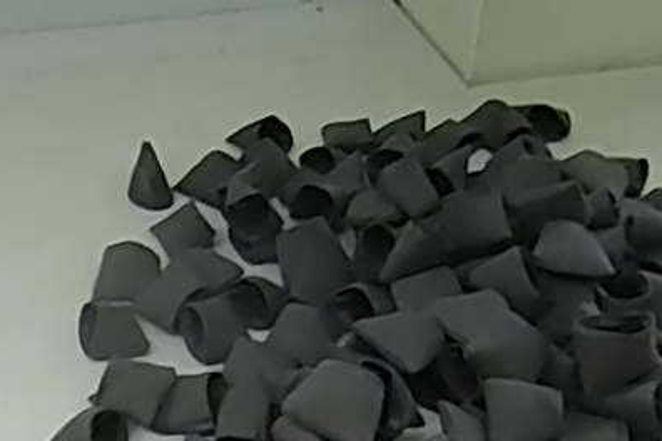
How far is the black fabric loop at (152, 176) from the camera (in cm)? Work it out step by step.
Edges: (142, 141), (170, 207)
Physical size ≈ 4.8 cm
Size in pixels = √((170 - 142)² + (207 - 141)²) = 72 px
Focal length ≈ 1050 px
Depth = focal length · physical size / size in pixels = 1050 · 4.8 / 72 = 70.0 cm
